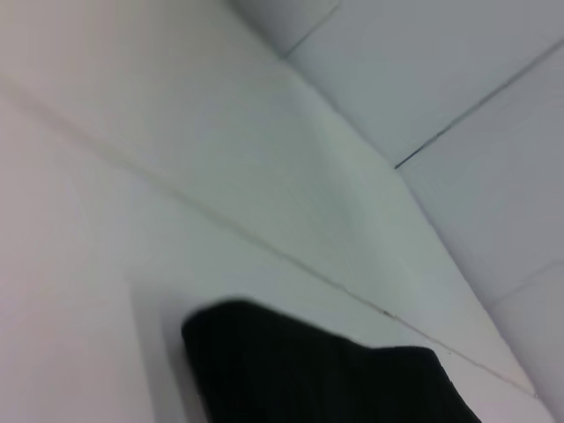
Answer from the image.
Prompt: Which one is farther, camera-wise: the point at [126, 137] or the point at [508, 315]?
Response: Between the point at [126, 137] and the point at [508, 315], the object deeper in the scene is the point at [508, 315].

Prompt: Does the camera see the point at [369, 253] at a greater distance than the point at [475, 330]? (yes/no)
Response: No.

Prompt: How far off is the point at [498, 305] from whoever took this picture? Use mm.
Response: In camera coordinates, the point at [498, 305] has a depth of 917 mm.

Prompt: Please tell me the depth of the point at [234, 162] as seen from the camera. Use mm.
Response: The distance between the camera and the point at [234, 162] comes out to 478 mm.

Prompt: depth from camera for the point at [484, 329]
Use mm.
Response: From the viewpoint of this photo, the point at [484, 329] is 833 mm away.

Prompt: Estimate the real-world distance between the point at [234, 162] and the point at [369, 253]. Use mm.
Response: The point at [234, 162] and the point at [369, 253] are 229 mm apart.

